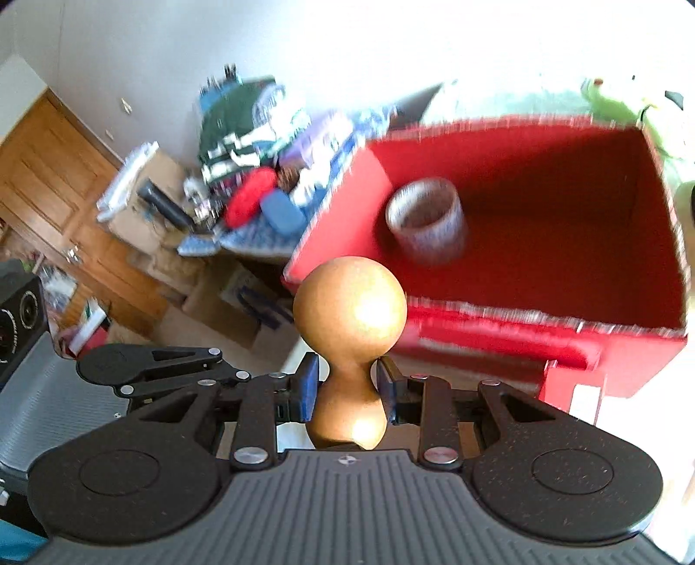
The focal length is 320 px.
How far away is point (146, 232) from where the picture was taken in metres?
1.01

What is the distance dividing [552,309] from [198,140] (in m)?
1.44

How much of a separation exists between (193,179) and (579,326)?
3.391ft

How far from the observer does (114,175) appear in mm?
1844

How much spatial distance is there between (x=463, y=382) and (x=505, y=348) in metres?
0.10

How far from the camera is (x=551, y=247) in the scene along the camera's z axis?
28.7 cm

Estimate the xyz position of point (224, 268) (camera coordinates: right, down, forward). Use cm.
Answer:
(-52.0, -6.0, 127.0)

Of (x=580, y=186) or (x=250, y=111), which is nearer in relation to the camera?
(x=580, y=186)

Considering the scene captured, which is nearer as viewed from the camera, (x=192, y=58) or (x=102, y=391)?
(x=102, y=391)

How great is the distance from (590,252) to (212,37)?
104.8 cm

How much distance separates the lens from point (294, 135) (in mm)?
701

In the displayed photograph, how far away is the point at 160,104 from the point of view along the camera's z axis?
3.527ft

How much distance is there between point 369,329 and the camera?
12.4 cm

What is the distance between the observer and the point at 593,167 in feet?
0.73

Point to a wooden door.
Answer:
(57, 195)

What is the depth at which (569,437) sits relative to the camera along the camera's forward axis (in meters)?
0.05

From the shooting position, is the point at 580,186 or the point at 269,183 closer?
the point at 580,186

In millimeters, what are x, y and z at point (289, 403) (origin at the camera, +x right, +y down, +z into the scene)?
(-19, 37, 93)

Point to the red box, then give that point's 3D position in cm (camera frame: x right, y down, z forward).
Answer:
(542,191), at (19.6, -9.3, 27.9)
